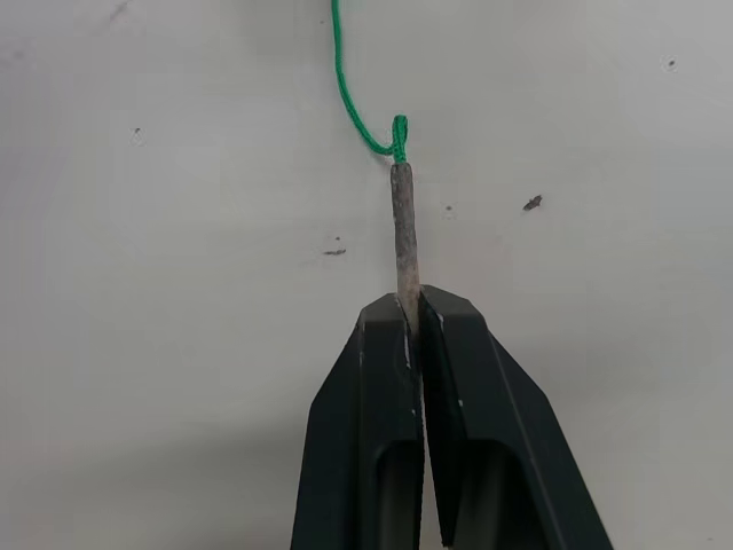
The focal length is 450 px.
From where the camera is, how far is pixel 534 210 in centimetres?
13.4

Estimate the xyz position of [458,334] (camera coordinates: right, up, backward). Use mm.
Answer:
(15, -10, -73)

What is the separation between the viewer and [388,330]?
0.246ft

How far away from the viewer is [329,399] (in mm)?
69

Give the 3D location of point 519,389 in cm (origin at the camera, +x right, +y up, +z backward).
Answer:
(2.3, -1.8, -6.7)

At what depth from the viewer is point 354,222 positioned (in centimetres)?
12.9

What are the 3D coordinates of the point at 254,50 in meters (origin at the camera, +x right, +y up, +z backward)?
(-0.037, 0.073, -0.148)

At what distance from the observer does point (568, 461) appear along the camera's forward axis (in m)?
0.060

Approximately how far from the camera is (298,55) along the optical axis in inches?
5.80

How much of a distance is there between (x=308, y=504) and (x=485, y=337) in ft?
0.118

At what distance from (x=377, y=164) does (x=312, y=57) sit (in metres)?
0.046

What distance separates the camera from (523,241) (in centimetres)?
13.0

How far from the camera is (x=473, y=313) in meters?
0.077

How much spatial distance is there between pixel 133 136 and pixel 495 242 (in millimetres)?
115

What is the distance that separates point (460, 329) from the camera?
73mm
